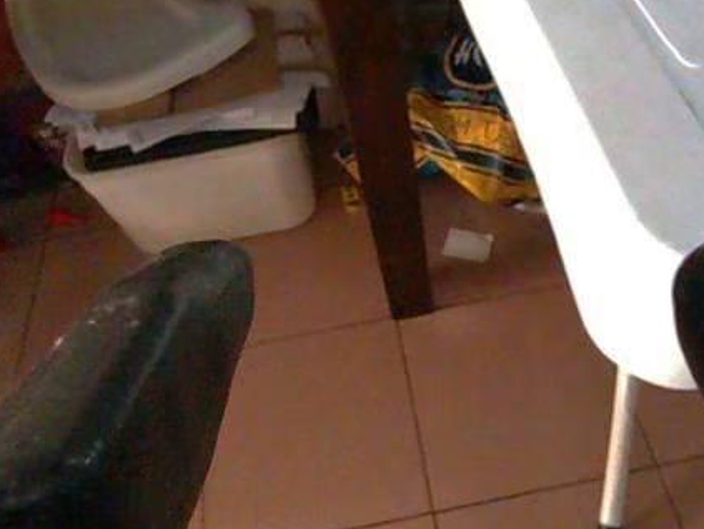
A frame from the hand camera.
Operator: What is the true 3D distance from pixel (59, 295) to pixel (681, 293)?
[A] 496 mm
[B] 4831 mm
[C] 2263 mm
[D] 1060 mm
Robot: D
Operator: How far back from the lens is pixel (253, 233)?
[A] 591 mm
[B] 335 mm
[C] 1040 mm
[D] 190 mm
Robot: C
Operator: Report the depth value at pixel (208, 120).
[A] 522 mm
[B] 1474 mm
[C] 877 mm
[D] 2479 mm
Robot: C
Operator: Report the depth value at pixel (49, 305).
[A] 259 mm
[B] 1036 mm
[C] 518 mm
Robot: B
